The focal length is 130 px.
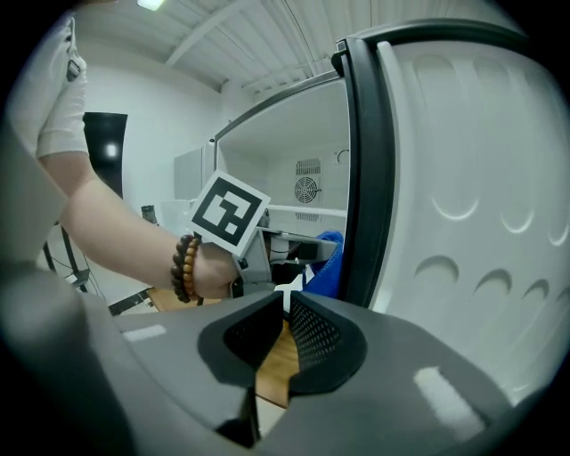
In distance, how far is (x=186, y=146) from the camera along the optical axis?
1.28m

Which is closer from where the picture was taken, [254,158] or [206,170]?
[254,158]

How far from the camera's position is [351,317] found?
0.205 ft

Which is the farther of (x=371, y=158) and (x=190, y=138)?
(x=190, y=138)

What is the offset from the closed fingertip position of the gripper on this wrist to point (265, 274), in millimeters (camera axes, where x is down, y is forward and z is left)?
(-4, 20, 14)

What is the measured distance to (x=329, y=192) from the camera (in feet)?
1.23

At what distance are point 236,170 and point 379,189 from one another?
16.55 inches

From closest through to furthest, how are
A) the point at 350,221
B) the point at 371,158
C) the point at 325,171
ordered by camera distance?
1. the point at 371,158
2. the point at 350,221
3. the point at 325,171

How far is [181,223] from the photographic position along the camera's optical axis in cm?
58.8

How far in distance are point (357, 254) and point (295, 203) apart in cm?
36.2

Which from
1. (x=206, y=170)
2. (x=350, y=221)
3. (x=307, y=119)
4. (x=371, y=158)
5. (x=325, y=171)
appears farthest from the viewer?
(x=206, y=170)

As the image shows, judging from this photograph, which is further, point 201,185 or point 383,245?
point 201,185

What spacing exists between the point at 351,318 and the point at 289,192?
44.3 centimetres

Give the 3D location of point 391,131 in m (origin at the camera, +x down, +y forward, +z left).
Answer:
(-0.071, 0.074, -0.079)

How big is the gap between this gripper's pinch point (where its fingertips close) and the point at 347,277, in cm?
7.3

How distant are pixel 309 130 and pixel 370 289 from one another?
34.3 centimetres

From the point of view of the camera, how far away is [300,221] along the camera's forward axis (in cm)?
46.4

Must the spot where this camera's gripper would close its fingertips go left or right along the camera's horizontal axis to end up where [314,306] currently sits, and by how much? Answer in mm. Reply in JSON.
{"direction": "right", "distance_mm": 25}

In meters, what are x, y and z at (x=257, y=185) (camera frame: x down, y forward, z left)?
(-0.147, 0.483, 0.110)

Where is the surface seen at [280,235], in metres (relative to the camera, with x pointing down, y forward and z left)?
(0.011, 0.145, 0.007)

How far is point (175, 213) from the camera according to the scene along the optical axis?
0.60 metres

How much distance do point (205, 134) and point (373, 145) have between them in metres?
2.13

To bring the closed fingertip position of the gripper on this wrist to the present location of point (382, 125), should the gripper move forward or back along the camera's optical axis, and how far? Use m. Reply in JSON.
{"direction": "back", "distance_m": 0.029}

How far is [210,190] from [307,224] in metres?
0.36

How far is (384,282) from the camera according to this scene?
10.5cm

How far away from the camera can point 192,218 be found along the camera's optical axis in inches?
4.44

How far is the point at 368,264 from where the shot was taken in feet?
0.36
